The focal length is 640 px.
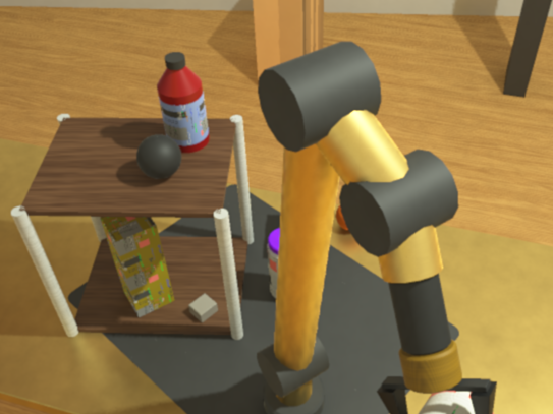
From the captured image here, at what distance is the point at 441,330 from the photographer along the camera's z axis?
23.53 inches

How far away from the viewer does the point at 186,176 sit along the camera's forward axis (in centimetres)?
99.8

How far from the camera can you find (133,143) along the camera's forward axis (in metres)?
1.061

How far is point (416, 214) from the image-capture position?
56.6 cm

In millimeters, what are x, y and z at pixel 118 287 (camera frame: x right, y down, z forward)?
(-297, 152, 1224)

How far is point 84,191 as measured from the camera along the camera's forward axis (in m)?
0.981

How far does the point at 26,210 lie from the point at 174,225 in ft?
1.392

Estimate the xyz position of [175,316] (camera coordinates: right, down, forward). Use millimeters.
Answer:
(-182, 199, 1169)

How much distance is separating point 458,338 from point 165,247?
0.589 metres

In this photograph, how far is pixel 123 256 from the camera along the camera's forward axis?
106.0 centimetres

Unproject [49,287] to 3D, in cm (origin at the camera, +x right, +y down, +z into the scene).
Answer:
(-36.9, 13.1, 106.0)

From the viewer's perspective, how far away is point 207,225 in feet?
4.420

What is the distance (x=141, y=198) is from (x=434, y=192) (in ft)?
1.704

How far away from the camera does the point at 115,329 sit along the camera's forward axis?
45.45 inches

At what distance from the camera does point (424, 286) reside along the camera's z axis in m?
0.589
